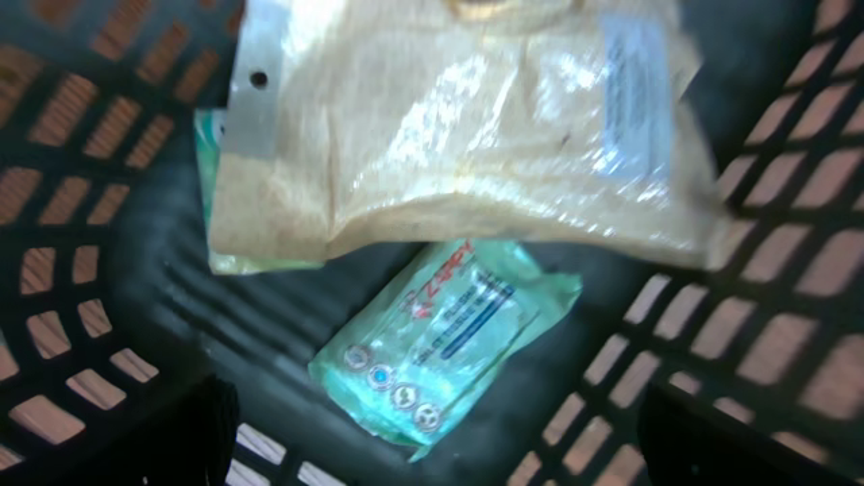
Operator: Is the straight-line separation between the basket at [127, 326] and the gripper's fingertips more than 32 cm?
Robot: No
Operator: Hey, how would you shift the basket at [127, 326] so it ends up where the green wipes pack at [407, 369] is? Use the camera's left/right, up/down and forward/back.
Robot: Right: 13.2 cm, down: 2.2 cm, forward: 0.7 cm
